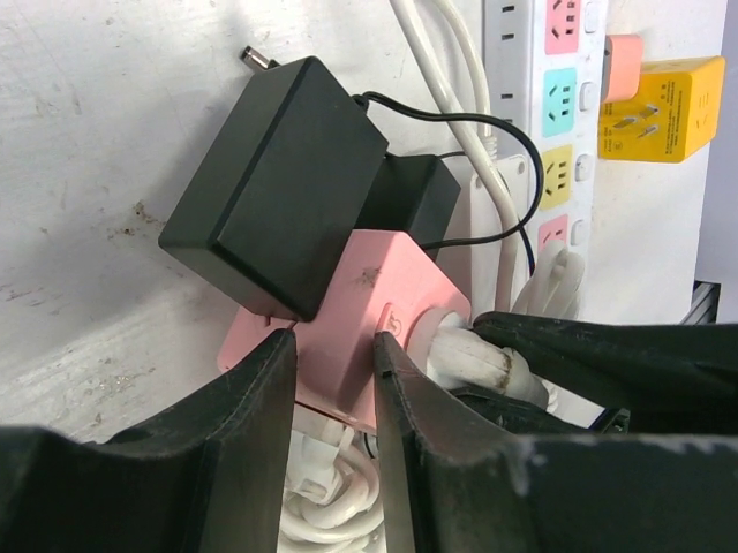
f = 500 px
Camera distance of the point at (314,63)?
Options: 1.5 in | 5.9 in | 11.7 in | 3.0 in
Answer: 5.9 in
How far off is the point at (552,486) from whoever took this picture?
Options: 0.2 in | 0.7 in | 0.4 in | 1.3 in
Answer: 1.3 in
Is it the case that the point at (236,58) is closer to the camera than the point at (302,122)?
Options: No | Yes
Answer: No
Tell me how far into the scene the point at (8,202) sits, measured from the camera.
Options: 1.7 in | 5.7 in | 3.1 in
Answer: 5.7 in
